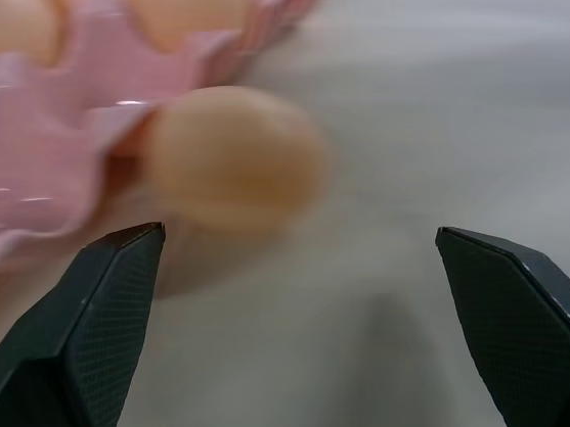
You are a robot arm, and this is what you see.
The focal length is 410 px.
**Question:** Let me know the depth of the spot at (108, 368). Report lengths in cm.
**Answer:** Estimated at 6.6 centimeters.

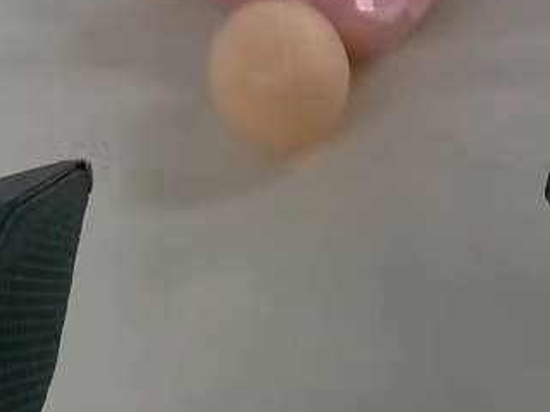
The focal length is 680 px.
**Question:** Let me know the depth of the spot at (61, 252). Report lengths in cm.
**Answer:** Estimated at 9.0 centimeters.

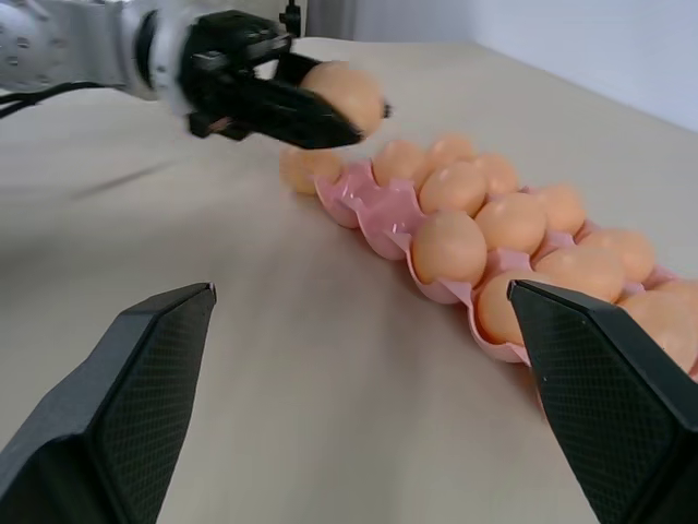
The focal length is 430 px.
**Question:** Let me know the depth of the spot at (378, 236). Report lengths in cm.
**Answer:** Estimated at 25.8 centimeters.

